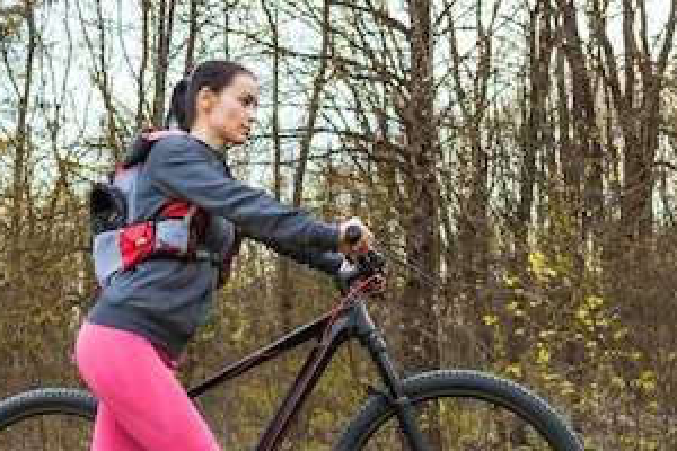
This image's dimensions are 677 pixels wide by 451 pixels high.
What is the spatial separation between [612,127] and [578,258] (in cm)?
135

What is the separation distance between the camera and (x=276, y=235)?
10.5 feet

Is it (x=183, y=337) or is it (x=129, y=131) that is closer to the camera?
(x=183, y=337)

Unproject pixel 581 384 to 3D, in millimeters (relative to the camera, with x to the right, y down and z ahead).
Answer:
(1770, 1163, 8097)

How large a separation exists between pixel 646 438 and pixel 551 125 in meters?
4.43

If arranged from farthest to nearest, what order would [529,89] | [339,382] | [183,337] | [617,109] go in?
[529,89]
[617,109]
[339,382]
[183,337]

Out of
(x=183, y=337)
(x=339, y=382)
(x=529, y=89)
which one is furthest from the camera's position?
(x=529, y=89)

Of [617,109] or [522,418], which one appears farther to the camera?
[617,109]

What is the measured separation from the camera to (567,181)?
958 cm

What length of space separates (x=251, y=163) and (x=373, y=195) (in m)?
1.04

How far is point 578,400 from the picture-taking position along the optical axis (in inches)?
319

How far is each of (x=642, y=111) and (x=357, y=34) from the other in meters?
2.29

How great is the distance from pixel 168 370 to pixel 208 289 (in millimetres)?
277

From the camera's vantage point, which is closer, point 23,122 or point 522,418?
point 522,418

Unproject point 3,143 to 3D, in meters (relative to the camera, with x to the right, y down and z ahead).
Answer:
(-3.74, -0.92, 12.31)

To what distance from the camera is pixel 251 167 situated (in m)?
9.83

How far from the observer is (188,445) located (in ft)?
10.9

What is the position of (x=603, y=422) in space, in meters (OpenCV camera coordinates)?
(1.93, 1.44, 8.09)

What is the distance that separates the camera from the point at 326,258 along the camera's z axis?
368 centimetres

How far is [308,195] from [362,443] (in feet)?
20.6

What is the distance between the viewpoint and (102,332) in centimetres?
330

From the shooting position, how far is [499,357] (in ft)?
28.0

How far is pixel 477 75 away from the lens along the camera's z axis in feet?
29.3
